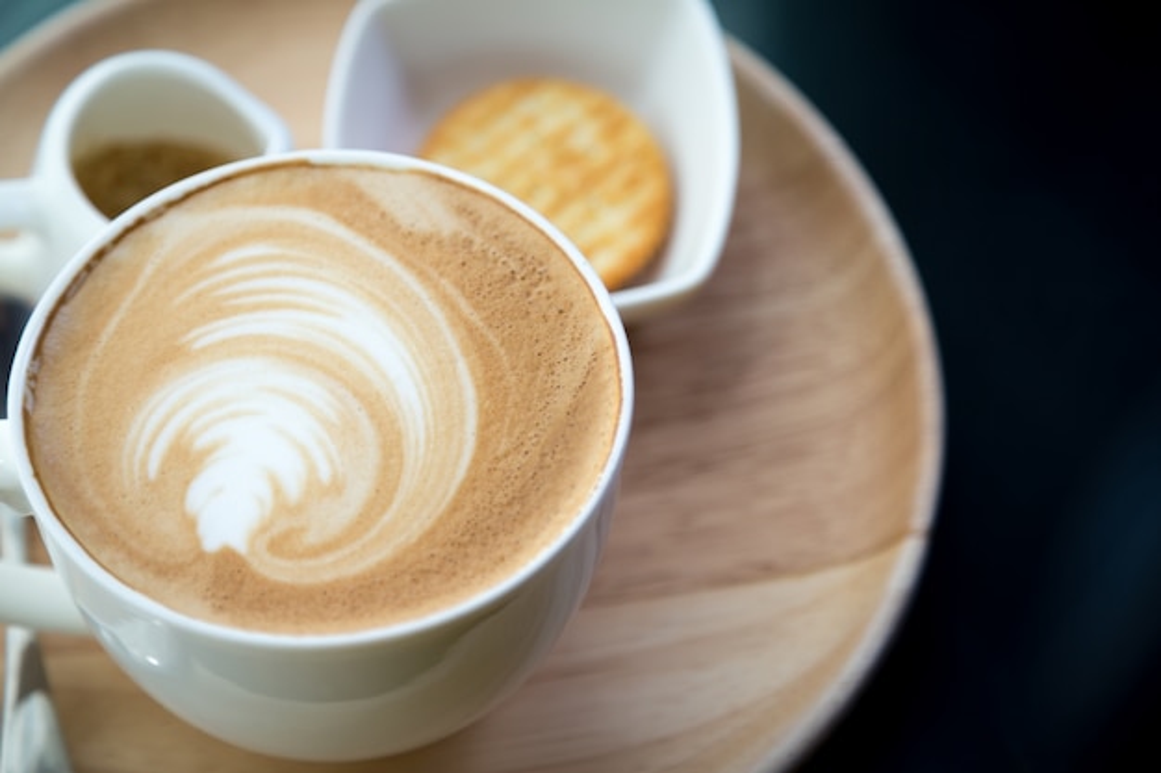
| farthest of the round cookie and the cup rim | round cookie |
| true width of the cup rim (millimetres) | 87 |
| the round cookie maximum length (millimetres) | 50 |
